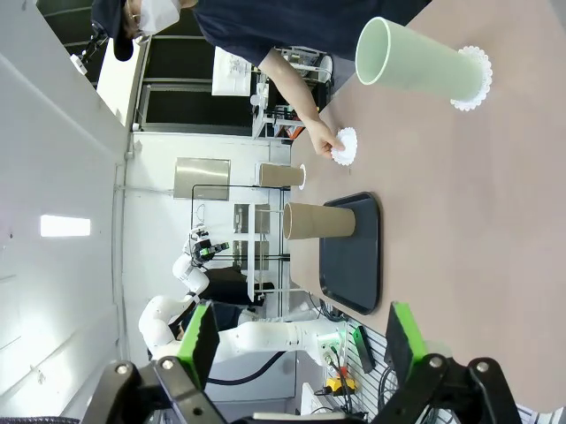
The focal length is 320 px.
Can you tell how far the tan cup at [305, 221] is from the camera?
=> 687 mm.
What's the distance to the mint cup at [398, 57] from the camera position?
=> The depth is 293 mm.
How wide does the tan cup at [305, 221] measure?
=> Best guess: 70 mm.
